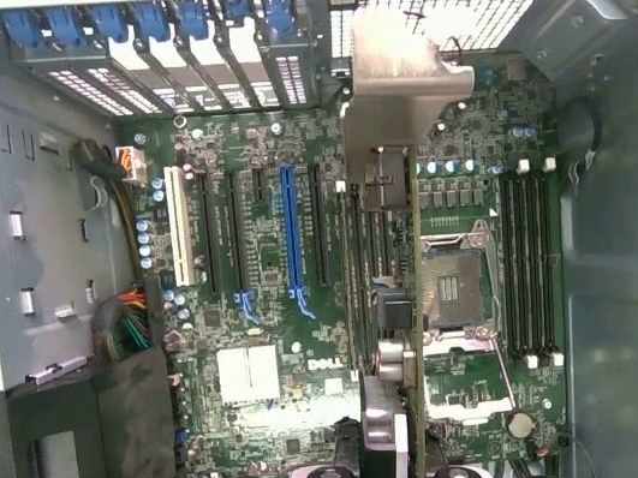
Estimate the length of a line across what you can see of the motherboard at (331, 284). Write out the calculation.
Real size ≈ 30.3 cm
Edge pixels: (164, 306), (560, 256)
Apparent size = √((560 − 164)² + (306 − 256)²) = 399 px
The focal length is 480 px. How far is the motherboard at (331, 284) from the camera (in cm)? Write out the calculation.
Depth = focal length × real size / apparent size = 480 × 30.3 / 399 = 36.5 cm
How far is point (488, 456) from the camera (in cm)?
37.9
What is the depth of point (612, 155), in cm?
29.2
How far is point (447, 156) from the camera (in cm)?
35.7
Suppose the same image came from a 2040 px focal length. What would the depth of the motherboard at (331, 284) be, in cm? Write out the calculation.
Depth = focal length × real size / apparent size = 2040 × 30.3 / 399 = 154.9 cm
